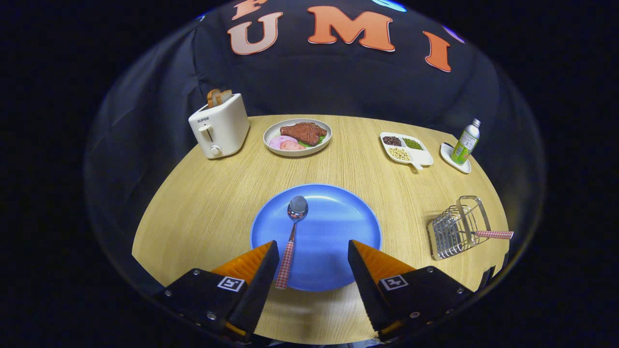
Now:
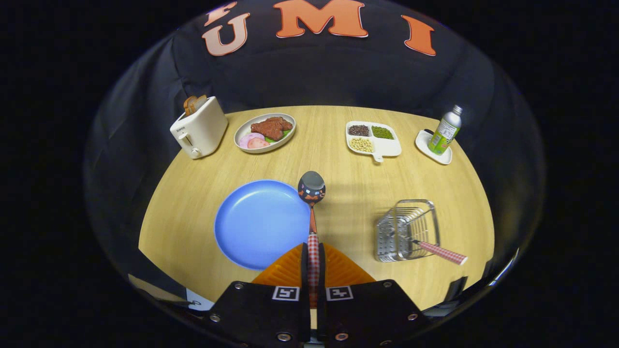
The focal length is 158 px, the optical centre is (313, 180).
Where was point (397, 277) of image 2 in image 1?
[449, 270]
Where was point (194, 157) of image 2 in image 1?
[212, 156]
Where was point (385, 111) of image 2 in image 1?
[406, 125]
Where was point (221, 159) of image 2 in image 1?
[246, 161]
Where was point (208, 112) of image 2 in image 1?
[234, 107]
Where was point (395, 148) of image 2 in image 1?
[428, 158]
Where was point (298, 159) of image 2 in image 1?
[340, 165]
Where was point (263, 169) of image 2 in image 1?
[303, 174]
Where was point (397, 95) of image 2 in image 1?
[416, 110]
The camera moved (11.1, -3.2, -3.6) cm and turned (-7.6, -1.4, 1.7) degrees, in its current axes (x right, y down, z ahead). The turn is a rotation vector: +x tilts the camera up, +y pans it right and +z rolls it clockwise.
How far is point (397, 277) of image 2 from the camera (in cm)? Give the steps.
Match in image 1: (449, 270)
Lens distortion: too large to triangulate
Depth by eye ≈ 20.8 cm
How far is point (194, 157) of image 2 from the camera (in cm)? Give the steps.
Match in image 1: (212, 156)
Lens distortion: too large to triangulate
Depth by eye ≈ 42.1 cm
